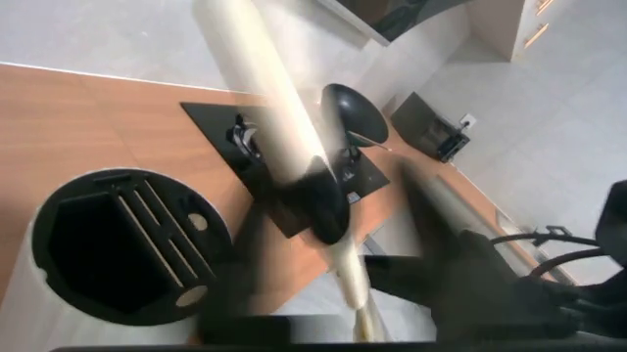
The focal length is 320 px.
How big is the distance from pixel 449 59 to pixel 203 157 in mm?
1609

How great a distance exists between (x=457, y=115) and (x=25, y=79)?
5.708ft

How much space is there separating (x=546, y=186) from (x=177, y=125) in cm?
164.0

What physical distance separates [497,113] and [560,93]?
275mm

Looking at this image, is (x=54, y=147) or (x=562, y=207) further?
(x=562, y=207)

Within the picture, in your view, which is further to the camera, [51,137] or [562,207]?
[562,207]

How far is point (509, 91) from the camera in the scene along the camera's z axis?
159.4 cm

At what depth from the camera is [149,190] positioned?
25.2 centimetres

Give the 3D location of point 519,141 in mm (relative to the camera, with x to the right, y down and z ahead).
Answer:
(1043, -196, 1564)

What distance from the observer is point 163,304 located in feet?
0.641

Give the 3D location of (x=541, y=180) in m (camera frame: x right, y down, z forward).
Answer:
(1.109, 0.000, 1.504)

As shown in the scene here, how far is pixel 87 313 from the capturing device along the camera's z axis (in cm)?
17.0

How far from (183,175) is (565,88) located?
5.710ft

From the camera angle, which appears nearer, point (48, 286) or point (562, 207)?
point (48, 286)

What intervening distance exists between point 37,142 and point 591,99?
6.342 feet

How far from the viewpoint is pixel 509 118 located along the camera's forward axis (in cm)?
159.7

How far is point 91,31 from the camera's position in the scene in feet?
1.933

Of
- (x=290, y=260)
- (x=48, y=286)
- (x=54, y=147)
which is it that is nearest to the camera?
(x=48, y=286)

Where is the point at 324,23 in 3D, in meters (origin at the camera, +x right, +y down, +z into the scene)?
(0.045, -0.525, 1.055)

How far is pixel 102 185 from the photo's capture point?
228mm

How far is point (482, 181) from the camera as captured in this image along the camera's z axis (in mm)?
1657

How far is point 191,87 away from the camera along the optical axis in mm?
843

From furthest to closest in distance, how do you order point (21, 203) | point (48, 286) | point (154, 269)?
point (21, 203) → point (154, 269) → point (48, 286)
